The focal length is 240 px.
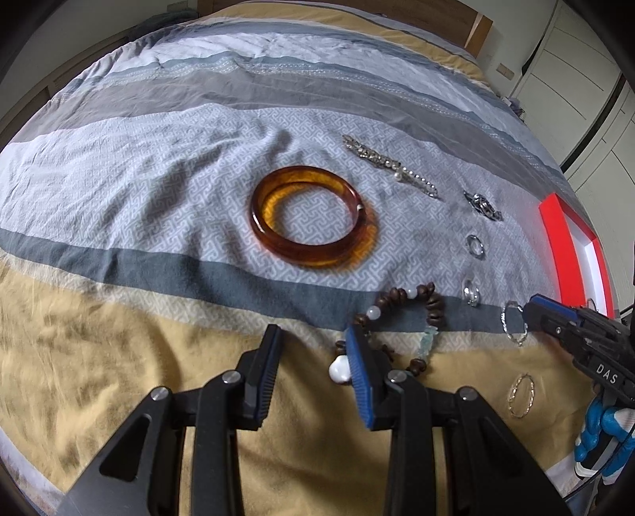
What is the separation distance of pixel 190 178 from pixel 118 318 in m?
0.108

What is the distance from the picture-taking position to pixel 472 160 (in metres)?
0.244

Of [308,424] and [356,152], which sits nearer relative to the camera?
[308,424]

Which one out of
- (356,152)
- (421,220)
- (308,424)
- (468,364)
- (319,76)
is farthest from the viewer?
(319,76)

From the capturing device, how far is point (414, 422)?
0.183ft

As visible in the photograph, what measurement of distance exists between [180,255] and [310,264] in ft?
0.253

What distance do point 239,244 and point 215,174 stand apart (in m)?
0.064

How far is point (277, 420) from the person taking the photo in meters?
0.099

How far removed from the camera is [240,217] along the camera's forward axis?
14.6 cm

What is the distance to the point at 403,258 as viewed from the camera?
151 mm

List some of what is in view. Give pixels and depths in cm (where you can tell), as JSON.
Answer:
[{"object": "amber bangle", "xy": [313, 216]}, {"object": "bedspread", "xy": [158, 178], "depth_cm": 14.7}, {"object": "brown beaded bracelet", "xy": [404, 313]}]

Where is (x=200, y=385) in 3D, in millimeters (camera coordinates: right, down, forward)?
(-56, 58, 100)

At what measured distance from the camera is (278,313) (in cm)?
12.4

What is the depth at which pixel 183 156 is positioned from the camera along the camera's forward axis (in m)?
0.160

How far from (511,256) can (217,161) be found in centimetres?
27.8

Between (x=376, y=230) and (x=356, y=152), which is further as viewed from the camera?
(x=356, y=152)

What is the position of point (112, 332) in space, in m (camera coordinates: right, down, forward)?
(-0.115, 0.037, 0.100)

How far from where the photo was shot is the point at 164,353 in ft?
0.339
